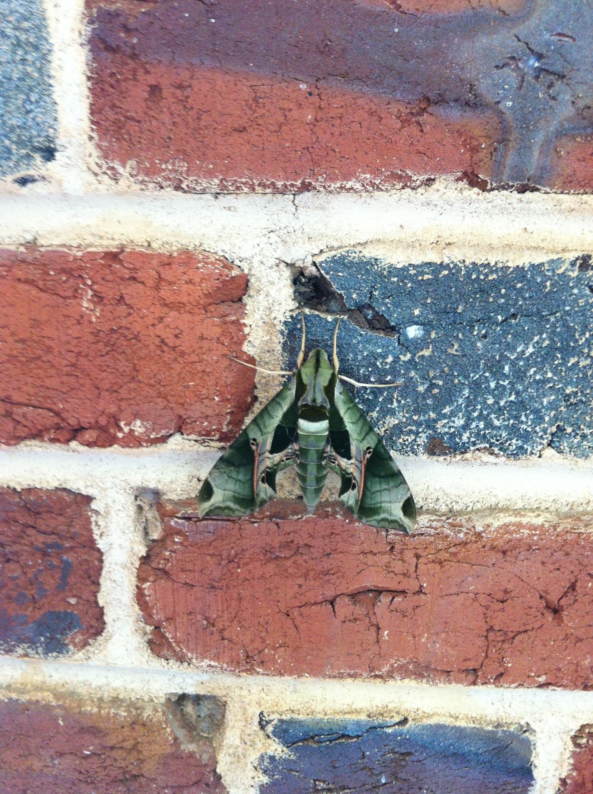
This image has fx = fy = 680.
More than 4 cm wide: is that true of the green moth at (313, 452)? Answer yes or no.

Yes.

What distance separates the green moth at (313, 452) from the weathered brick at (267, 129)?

9.2 cm.

